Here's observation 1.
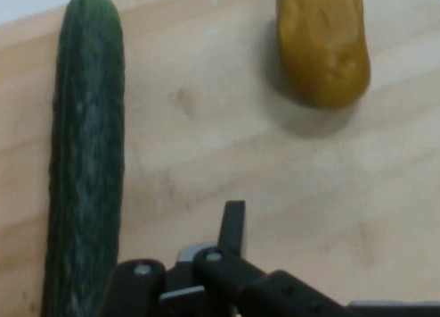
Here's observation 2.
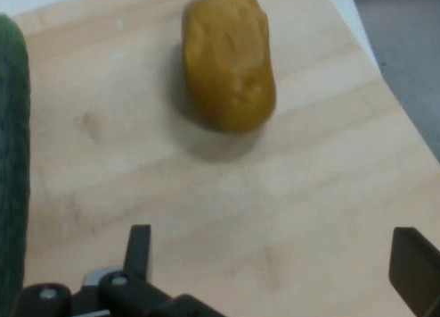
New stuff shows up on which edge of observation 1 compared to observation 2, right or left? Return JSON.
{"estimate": "left"}
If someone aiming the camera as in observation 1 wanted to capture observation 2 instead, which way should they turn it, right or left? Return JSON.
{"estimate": "right"}
